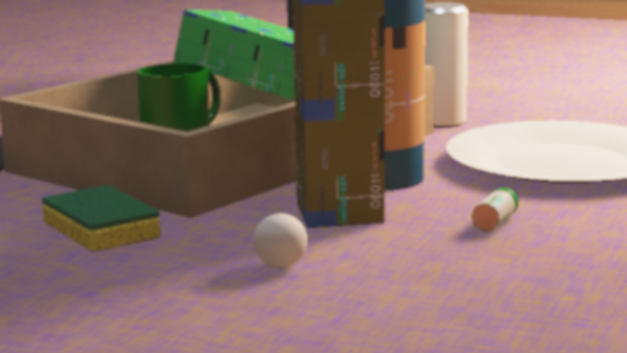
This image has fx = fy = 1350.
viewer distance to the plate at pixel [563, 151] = 1.38 metres.
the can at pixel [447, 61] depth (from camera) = 1.48 metres.
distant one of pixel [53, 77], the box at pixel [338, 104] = Pixel [53, 77].
